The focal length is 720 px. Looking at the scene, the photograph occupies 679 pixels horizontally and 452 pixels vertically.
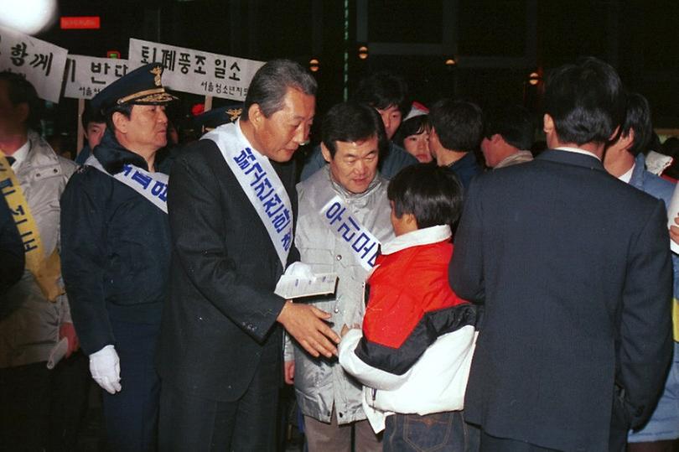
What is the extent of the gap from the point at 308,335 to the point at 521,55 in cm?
2259

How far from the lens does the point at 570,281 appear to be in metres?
2.35

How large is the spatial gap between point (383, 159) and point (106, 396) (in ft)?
6.96

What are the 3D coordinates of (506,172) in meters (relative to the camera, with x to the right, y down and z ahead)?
(0.58, -0.18, 2.48)

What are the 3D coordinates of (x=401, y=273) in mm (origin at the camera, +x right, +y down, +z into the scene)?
(233, 181, 2721)

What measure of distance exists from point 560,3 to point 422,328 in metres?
23.4

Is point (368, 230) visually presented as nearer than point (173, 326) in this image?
No

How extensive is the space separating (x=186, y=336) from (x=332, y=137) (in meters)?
1.21

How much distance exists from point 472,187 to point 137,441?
207 centimetres

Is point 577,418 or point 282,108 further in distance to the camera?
point 282,108

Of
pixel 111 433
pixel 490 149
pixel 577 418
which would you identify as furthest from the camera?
pixel 490 149

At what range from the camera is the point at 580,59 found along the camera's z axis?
2.55 m

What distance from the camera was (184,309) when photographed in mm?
2945

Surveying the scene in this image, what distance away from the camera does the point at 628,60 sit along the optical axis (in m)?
22.3

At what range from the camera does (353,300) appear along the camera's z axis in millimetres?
3471

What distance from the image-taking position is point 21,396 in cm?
364

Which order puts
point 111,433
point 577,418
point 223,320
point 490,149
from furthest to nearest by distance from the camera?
point 490,149, point 111,433, point 223,320, point 577,418

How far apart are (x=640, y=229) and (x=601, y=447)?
758mm

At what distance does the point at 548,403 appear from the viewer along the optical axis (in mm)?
2416

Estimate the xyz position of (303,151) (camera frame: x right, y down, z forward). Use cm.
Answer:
(-30, -62, 595)

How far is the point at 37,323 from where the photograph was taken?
12.1ft

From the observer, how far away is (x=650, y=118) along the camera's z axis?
10.3 feet
